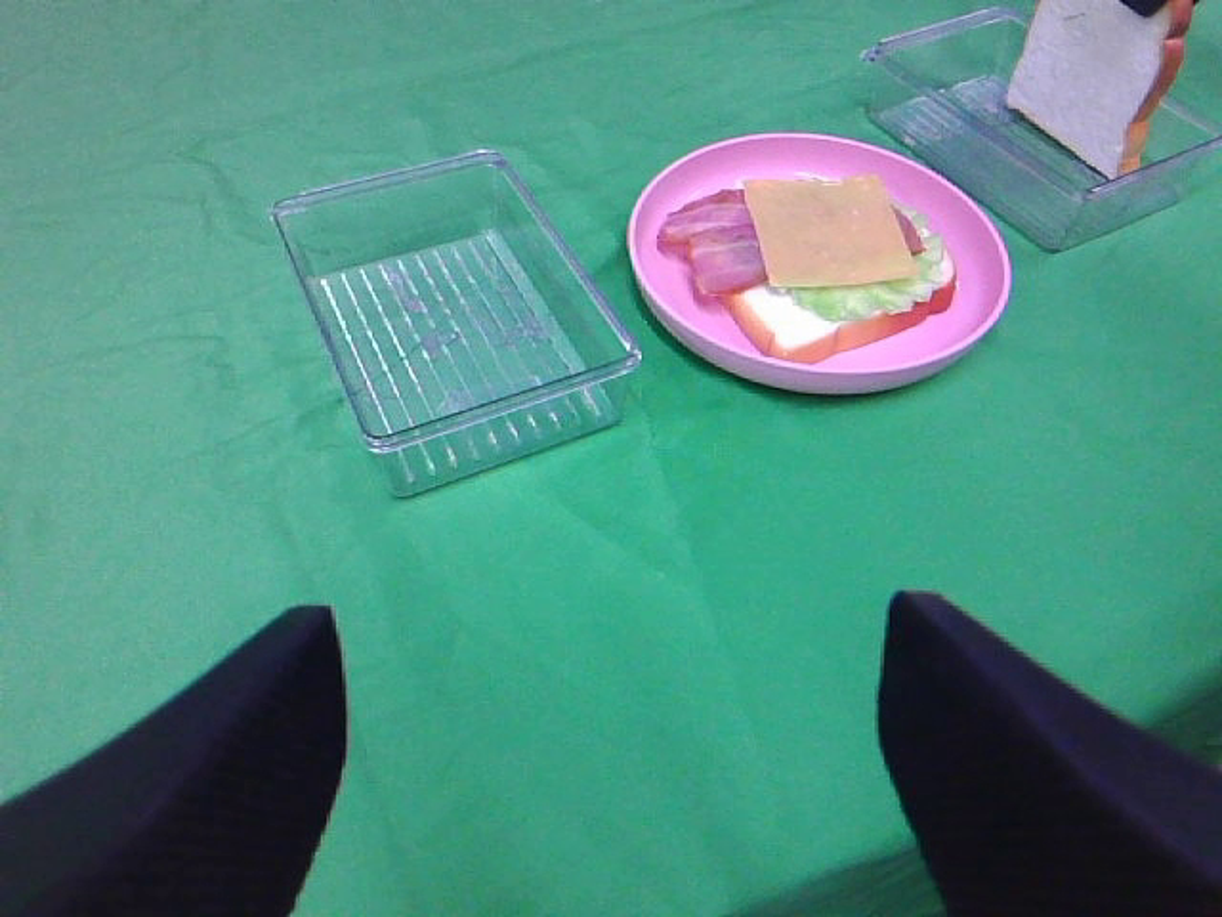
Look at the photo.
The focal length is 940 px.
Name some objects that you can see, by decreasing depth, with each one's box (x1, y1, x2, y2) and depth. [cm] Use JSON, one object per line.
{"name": "clear plastic container", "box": [863, 8, 1222, 250], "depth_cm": 70.2}
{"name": "pink plate", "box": [628, 134, 1010, 394], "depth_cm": 54.0}
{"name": "bacon slice", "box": [657, 189, 924, 296], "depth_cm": 53.6}
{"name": "cheese slice", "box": [745, 176, 915, 287], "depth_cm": 53.1}
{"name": "clear plastic container", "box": [273, 151, 640, 497], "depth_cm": 51.5}
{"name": "lettuce leaf", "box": [783, 212, 945, 321], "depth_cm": 50.4}

